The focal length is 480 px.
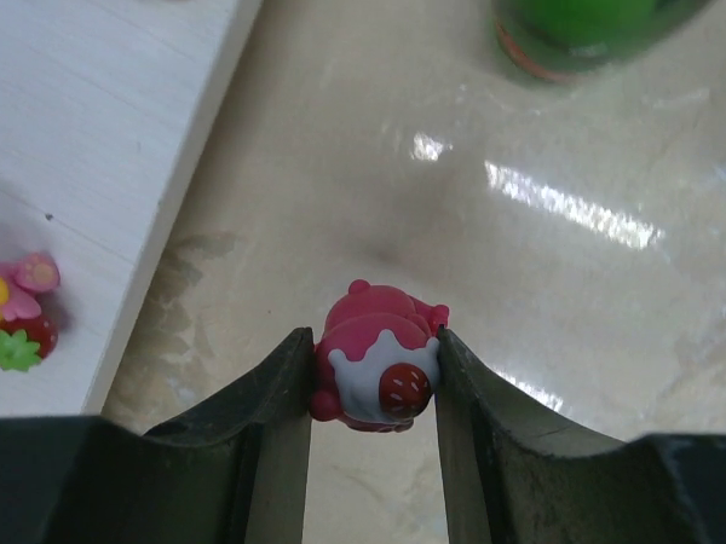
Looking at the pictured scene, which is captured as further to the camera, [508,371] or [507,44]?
[508,371]

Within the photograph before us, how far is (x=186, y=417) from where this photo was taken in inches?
3.12

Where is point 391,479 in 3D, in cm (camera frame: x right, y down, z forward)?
(1.6, 11.4, 25.8)

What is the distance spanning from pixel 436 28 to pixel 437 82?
0.075ft

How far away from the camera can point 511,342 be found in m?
0.231

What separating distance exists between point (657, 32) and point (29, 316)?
0.719ft

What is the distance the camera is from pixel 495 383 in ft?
0.312

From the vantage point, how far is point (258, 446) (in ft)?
0.225

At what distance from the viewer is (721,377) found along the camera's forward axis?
0.217 m

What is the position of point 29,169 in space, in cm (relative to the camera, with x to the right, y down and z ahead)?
(-12.7, -3.9, 18.5)

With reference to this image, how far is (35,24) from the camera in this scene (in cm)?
17.2

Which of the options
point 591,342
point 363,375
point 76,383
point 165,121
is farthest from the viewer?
point 591,342

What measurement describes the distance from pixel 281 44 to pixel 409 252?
114mm

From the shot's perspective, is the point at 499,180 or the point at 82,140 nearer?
the point at 82,140

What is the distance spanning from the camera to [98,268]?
0.188m

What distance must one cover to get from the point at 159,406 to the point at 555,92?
0.264m

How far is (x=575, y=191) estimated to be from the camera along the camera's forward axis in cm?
21.2

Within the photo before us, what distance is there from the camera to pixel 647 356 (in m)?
0.221

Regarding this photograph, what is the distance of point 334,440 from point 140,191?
16.1 cm

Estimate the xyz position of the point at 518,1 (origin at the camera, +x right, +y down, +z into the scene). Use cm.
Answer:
(5.0, -8.6, 15.0)

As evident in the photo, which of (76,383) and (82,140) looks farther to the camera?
(76,383)

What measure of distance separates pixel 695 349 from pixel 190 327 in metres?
0.254

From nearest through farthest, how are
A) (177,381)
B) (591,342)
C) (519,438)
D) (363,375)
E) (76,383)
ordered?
(519,438)
(363,375)
(76,383)
(591,342)
(177,381)
